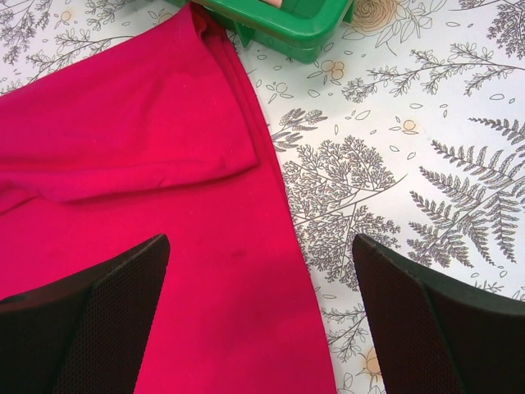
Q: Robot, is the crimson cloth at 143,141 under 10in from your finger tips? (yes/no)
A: yes
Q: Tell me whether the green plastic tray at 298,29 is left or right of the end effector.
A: right
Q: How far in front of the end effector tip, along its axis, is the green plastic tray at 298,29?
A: about 10.3cm
